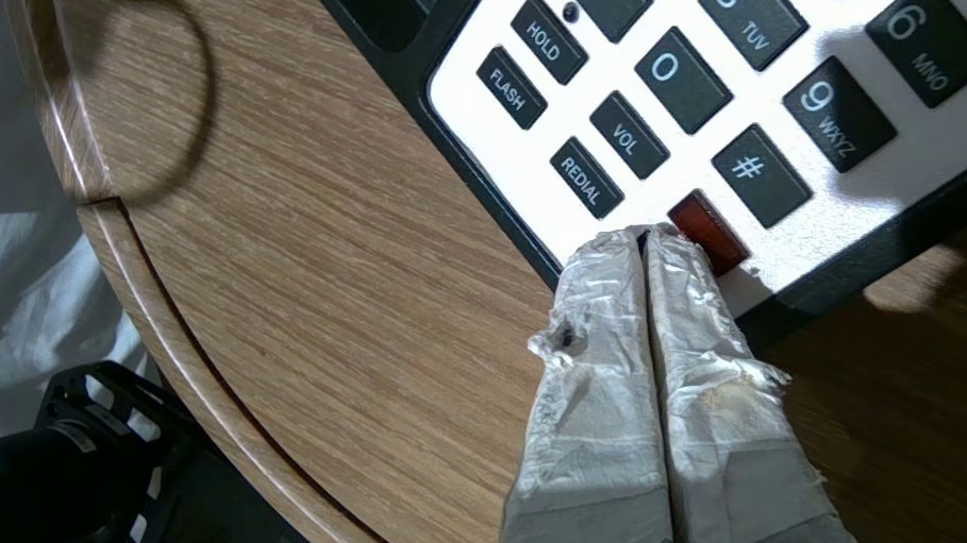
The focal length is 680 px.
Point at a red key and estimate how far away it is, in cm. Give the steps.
Location: (707, 232)
Edges: (681, 199), (735, 267)
Span in the image = sqrt((735 - 681)^2 + (267 - 199)^2) = 87 px
Real span ≈ 1.5 cm
Depth = focal length * real span / span in the image = 680 * 1.5 / 87 = 11.7 cm
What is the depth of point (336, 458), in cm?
23.3
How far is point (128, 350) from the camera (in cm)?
65.5
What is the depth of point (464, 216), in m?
0.18
